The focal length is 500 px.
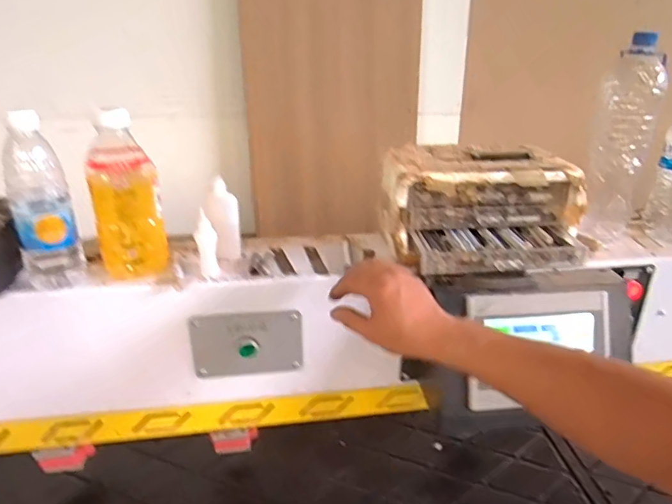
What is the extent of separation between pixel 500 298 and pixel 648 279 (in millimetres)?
259

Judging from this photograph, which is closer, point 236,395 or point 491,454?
point 236,395

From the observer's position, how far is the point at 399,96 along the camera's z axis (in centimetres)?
179.7

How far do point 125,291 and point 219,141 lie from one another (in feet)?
4.05

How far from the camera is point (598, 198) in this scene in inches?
31.70

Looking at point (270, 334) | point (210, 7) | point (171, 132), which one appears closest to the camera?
point (270, 334)

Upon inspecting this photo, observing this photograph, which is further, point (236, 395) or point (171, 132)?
point (171, 132)

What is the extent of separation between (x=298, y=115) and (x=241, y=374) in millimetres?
1172

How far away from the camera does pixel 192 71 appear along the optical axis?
1.73 metres

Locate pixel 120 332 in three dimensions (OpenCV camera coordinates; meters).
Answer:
(-0.287, 0.108, 0.696)

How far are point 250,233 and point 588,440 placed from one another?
1.60 meters

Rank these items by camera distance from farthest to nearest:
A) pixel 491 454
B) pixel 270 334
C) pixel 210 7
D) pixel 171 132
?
pixel 171 132 → pixel 210 7 → pixel 491 454 → pixel 270 334

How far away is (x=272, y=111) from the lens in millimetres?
1710

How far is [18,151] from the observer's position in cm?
59.7

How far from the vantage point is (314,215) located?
5.957ft

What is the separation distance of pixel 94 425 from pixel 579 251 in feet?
2.35

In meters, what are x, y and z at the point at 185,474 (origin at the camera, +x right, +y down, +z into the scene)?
(-0.286, 0.425, 0.982)

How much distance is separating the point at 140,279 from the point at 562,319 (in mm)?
556

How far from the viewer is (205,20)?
1658 mm

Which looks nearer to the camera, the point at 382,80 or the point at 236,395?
the point at 236,395

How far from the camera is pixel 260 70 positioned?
5.480 ft

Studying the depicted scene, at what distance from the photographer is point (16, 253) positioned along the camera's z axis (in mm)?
646

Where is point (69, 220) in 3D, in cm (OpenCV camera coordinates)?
(-32.5, -3.9, 64.0)
